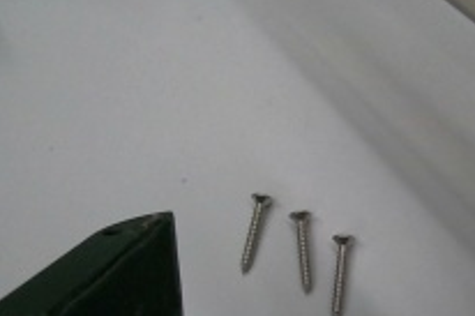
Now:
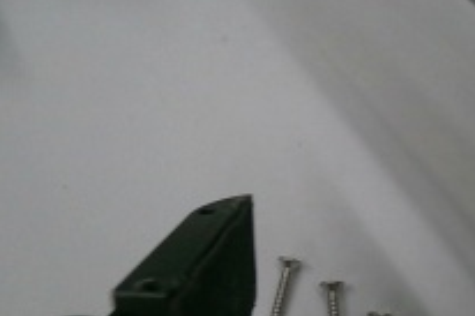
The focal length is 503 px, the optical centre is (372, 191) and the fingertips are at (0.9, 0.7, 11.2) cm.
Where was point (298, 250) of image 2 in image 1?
[269, 190]
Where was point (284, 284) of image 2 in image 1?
[257, 218]
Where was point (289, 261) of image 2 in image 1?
[262, 197]
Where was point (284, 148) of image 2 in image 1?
[255, 107]
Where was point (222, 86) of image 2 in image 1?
[197, 58]
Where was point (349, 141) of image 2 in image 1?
[313, 99]
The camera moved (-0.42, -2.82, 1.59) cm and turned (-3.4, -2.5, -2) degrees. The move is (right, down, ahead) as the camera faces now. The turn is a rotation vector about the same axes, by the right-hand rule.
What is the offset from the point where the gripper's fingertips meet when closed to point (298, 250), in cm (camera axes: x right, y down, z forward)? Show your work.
Match in image 1: (269, 190)
Lens distortion: small
With the camera's turn undone = (269, 190) rotated by (3.4, 2.5, 2) degrees = (292, 157)
Parallax in y = 157 - 250 = -93 px
Pixels from centre = 157 - 191 = -34 px
Depth = (focal length * move down - pixels from centre * move ahead) / parallax = (503 * (-2.82) - (-34) * 1.59) / (-93) = (-1418.46 - (-54.06)) / (-93) = -1364.4 / (-93) = 14.7 cm
Right of the camera = (x - centre x) * depth / focal length = (298 - 372) * 14.7 / 503 = -2.2 cm
Down from the camera = (y - centre y) * depth / focal length = (250 - 191) * 14.7 / 503 = 1.7 cm
Offset = (right, down, depth) - fingertips = (-2.2, 1.7, 14.7) - (0.9, 0.7, 11.2) = (-3.1, 1.0, 3.5) cm
If I closed now, would that point be between the fingertips? no
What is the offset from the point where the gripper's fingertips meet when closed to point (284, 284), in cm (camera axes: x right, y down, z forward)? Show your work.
Match in image 1: (257, 218)
Lens distortion: small
With the camera's turn undone = (257, 218) rotated by (3.4, 2.5, 2) degrees = (280, 184)
Parallax in y = 184 - 284 = -100 px
Pixels from centre = 184 - 191 = -7 px
Depth = (focal length * move down - pixels from centre * move ahead) / parallax = (503 * (-2.82) - (-7) * 1.59) / (-100) = (-1418.46 - (-11.13)) / (-100) = -1407.33 / (-100) = 14.1 cm
Right of the camera = (x - centre x) * depth / focal length = (284 - 372) * 14.1 / 503 = -2.5 cm
Down from the camera = (y - centre y) * depth / focal length = (284 - 191) * 14.1 / 503 = 2.6 cm
Offset = (right, down, depth) - fingertips = (-2.5, 2.6, 14.1) - (0.9, 0.7, 11.2) = (-3.4, 1.9, 2.9) cm
If I closed now, would that point be between the fingertips? no
